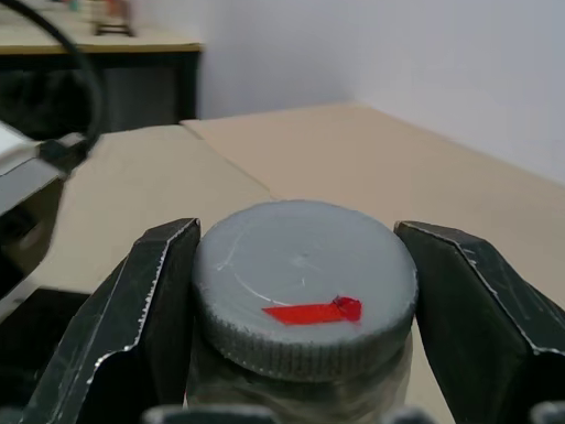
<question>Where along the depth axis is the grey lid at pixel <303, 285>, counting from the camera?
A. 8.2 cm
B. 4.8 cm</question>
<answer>A.</answer>
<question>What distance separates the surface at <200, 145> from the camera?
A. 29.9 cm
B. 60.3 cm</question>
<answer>B.</answer>
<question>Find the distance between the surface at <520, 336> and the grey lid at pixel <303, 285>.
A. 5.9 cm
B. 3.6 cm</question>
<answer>B.</answer>
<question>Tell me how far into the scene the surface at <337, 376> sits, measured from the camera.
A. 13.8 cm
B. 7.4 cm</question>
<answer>B.</answer>
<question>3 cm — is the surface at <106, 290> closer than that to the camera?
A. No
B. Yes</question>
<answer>A.</answer>
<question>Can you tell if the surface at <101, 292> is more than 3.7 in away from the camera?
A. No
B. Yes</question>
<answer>A.</answer>
